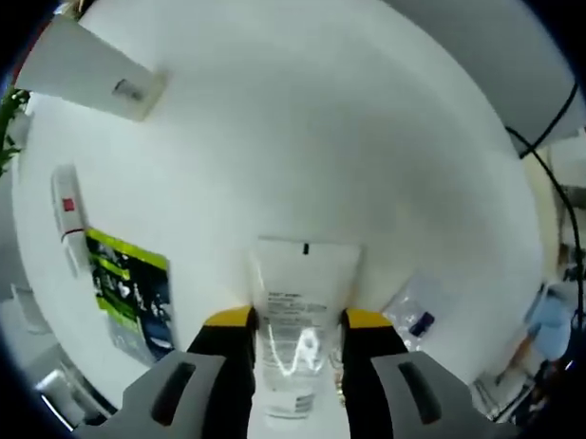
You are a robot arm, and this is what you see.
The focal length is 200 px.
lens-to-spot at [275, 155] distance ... 0.112 metres
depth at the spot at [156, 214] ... 0.119 metres
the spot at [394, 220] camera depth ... 0.115 metres
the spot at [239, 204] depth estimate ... 0.117 metres
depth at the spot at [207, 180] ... 0.115 metres
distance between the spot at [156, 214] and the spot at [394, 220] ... 0.159 metres
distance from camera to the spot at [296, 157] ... 0.112 metres
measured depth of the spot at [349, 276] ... 0.112 metres
